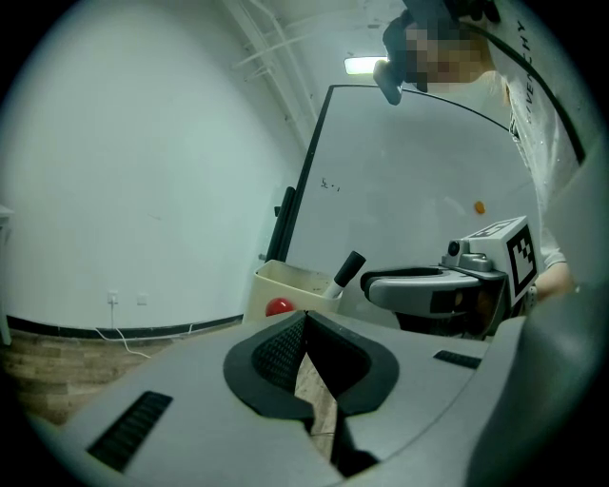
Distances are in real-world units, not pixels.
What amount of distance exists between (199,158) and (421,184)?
1666 millimetres

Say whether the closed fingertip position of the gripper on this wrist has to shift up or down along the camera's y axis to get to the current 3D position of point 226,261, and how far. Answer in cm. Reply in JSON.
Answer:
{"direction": "down", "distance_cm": 18.2}

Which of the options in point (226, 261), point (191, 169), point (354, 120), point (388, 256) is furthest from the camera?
point (226, 261)

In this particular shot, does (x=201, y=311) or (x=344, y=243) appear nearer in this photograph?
(x=344, y=243)

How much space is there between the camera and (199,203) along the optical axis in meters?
1.22

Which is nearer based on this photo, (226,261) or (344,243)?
(344,243)

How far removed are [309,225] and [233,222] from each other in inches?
63.26

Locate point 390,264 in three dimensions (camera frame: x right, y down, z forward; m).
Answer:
(0.158, 0.042, 0.236)

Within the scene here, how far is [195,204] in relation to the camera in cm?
118.3

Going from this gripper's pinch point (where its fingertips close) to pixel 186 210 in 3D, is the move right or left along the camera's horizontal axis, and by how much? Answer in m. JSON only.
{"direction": "left", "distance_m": 1.117}

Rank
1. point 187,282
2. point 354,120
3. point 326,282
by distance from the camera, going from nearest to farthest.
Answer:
point 326,282, point 354,120, point 187,282

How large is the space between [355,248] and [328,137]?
31.3 cm

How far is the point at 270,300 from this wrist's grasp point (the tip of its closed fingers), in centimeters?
7.5

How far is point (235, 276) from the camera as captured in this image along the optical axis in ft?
5.85

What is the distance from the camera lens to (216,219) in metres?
1.42

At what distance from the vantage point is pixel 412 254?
0.754ft

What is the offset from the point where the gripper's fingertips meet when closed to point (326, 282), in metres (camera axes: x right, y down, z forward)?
(0.025, 0.007, 0.093)

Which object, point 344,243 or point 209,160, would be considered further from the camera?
point 209,160

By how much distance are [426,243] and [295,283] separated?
0.26m

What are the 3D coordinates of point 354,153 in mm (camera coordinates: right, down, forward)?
(124, -217, 309)

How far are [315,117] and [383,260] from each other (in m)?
2.73

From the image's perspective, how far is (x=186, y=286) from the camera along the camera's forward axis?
1.23 metres

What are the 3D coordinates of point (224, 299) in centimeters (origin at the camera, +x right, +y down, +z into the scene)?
(-105.0, 75.3, 167.1)

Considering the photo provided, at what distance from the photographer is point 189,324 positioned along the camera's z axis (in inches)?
50.66

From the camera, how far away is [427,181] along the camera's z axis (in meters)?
0.25

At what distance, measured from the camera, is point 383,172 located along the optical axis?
0.28 m

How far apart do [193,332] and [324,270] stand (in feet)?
6.78
